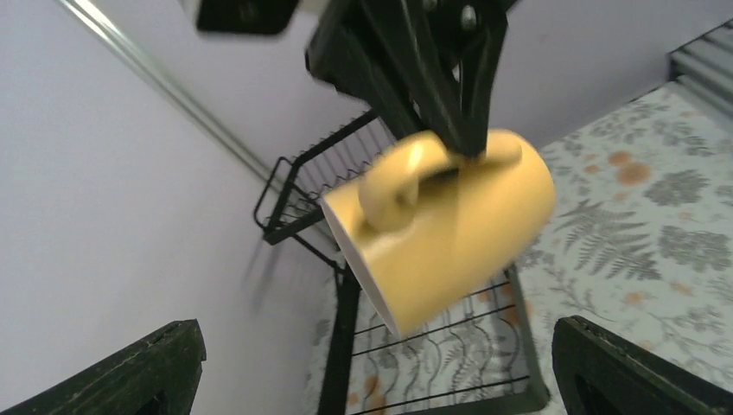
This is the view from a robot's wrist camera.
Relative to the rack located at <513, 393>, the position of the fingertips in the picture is higher.
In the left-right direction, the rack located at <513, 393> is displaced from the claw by 0.149 metres right.
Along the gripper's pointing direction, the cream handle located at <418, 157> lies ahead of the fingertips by 0.052 metres.
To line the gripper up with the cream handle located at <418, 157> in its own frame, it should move 0.015 metres right and 0.032 metres up.
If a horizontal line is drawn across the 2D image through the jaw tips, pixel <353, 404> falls below it.
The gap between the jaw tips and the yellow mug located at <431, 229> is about 0.071 metres.
